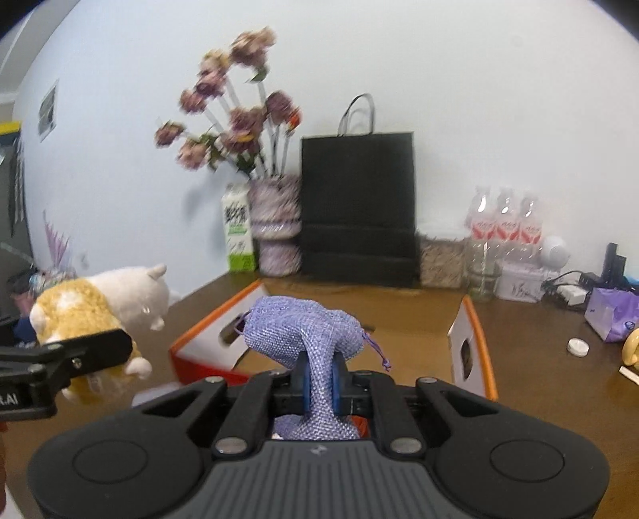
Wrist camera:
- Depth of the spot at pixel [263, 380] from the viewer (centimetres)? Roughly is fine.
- 9 centimetres
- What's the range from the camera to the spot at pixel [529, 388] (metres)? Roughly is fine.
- 0.30 metres
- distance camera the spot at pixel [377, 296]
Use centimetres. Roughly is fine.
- 44 centimetres
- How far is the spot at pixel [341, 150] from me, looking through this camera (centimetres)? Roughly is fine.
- 59 centimetres
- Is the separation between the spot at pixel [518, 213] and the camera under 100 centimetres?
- yes
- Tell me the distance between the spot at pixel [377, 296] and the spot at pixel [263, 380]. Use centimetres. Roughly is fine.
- 37 centimetres
